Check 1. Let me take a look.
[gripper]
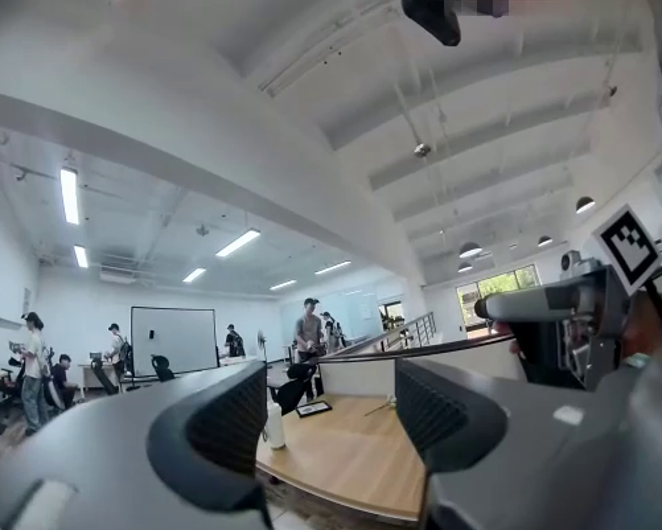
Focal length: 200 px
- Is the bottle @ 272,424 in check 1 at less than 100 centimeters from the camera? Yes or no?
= Yes.
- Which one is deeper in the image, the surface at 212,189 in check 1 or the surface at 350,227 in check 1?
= surface at 350,227 in check 1
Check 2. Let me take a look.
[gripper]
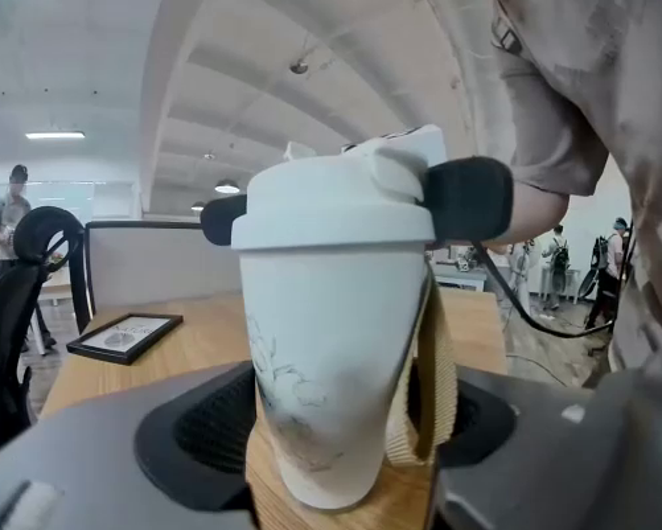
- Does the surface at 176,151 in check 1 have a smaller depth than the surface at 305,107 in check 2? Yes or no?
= Yes.
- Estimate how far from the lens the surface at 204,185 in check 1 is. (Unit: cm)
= 108.5
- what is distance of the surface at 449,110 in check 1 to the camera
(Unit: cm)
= 234.5
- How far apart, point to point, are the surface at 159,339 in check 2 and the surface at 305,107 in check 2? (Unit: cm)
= 455.7
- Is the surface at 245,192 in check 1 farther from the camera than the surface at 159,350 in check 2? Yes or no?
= Yes.
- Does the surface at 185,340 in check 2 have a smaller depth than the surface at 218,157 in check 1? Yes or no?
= Yes.
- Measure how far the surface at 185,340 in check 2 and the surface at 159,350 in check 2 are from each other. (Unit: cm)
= 5.8
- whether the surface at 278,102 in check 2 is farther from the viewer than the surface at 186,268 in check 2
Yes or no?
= Yes.
